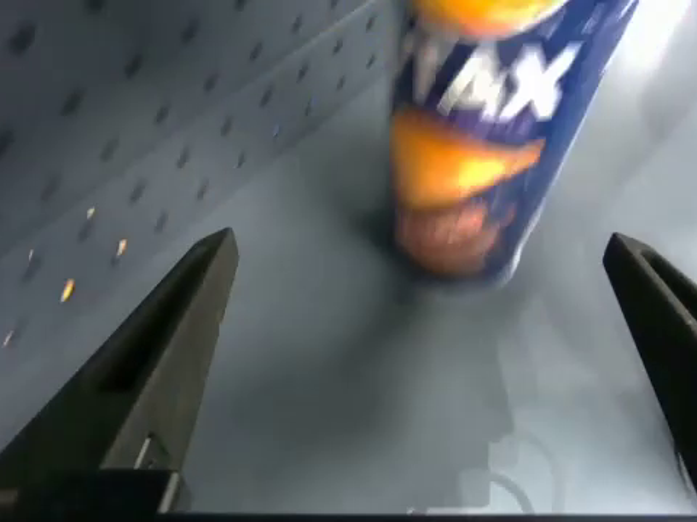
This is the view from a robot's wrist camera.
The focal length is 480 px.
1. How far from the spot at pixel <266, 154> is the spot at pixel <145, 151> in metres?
0.064
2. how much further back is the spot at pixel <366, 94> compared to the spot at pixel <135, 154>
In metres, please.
0.066
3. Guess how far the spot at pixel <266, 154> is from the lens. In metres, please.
0.259
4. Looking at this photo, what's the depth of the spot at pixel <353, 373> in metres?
0.197
